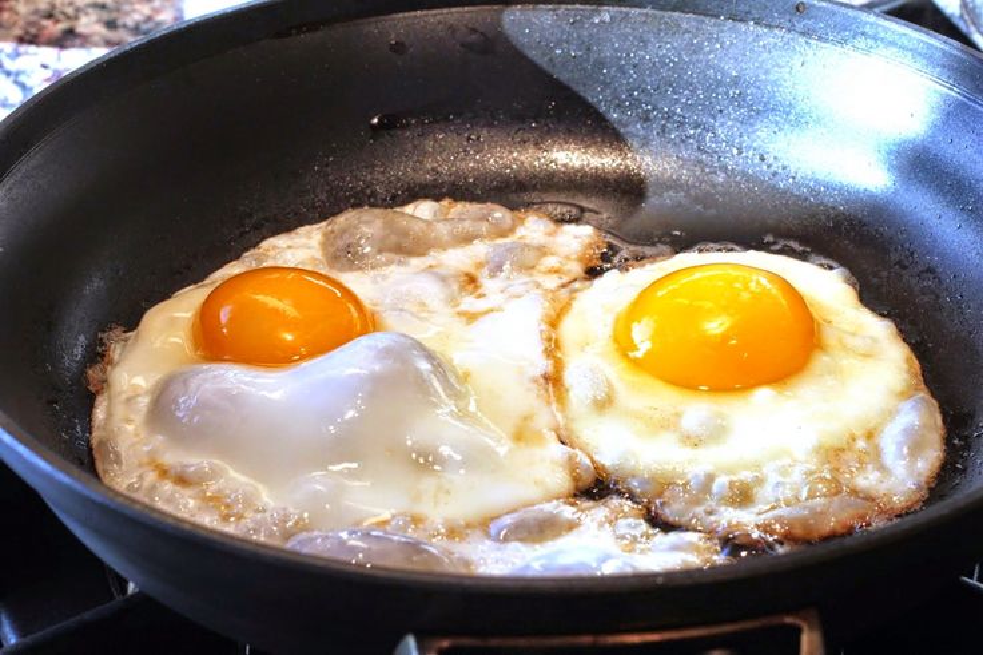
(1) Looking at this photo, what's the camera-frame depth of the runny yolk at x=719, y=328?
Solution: 0.325 m.
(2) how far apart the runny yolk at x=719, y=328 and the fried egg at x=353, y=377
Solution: 0.076 m.
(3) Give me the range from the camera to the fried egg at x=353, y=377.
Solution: 0.308 m.
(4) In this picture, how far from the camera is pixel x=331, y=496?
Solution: 0.297 m.
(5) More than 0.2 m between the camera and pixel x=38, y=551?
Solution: Yes.
